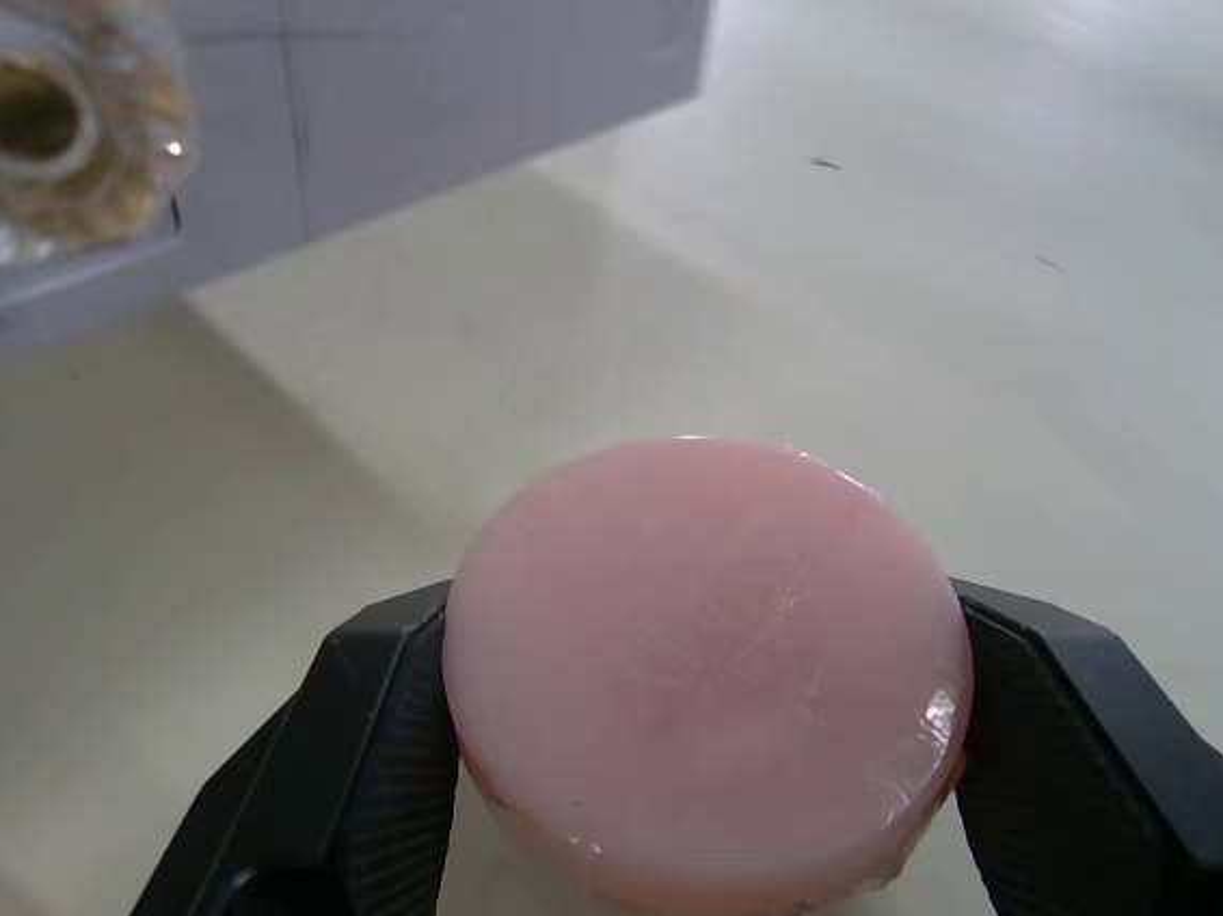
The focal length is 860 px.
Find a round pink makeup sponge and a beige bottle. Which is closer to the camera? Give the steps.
Round pink makeup sponge: at (709, 649), depth ≈ 8.3 cm
Beige bottle: at (7, 59), depth ≈ 5.9 cm
Compare the depths: 5.9 < 8.3
Answer: beige bottle
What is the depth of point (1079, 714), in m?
0.067
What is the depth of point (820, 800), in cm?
7.4
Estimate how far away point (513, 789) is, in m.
0.075
